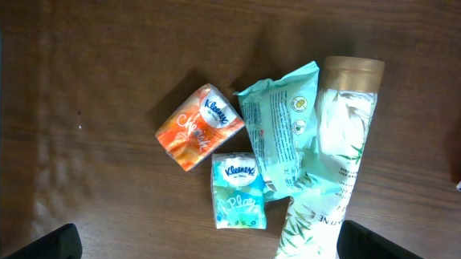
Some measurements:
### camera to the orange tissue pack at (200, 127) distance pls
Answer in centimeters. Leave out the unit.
25.1

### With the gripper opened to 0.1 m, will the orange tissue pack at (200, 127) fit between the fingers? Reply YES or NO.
YES

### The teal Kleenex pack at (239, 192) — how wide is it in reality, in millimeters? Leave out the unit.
50

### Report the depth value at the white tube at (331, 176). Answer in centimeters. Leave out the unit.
22.7

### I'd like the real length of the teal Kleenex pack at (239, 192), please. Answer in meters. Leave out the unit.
0.076

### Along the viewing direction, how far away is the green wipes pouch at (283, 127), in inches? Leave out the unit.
8.8

